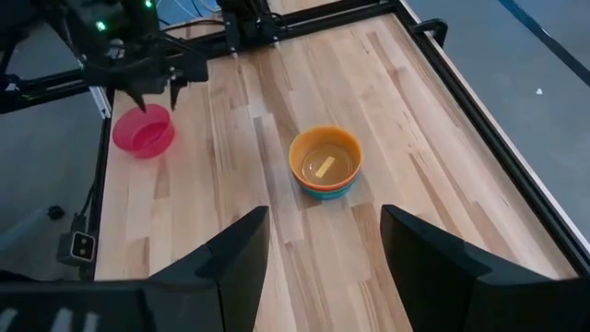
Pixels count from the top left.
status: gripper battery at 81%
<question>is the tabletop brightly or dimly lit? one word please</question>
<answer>brightly</answer>
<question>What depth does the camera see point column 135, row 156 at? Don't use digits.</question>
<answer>sixty-two centimetres</answer>
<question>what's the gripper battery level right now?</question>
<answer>the gripper battery is at 81%.</answer>
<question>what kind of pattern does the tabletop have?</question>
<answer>wood grain in strips</answer>
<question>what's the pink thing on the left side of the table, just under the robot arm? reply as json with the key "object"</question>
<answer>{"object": "bowl"}</answer>
